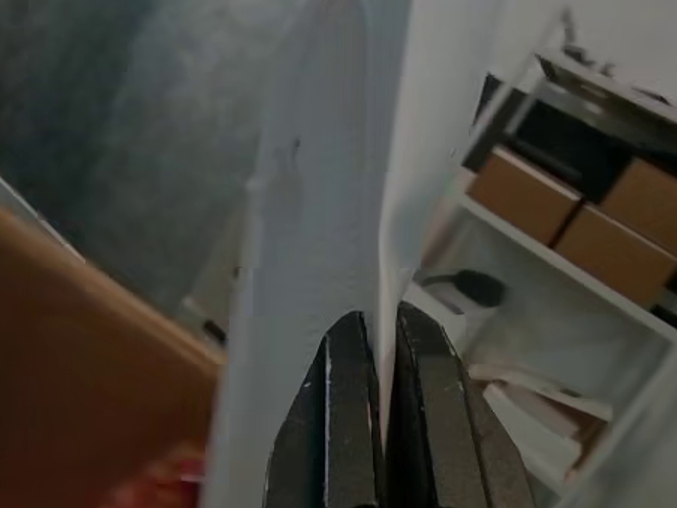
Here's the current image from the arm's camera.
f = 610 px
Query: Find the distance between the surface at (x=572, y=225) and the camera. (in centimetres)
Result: roughly 113.3 cm
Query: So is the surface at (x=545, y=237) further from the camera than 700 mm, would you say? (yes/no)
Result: yes
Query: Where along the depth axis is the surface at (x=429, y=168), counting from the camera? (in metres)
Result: roughly 0.097 m
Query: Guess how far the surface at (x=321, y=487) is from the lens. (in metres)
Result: roughly 0.066 m
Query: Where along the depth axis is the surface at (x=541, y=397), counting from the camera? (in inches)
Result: roughly 45.3 in
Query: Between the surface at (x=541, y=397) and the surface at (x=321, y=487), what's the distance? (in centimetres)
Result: roughly 117.6 cm
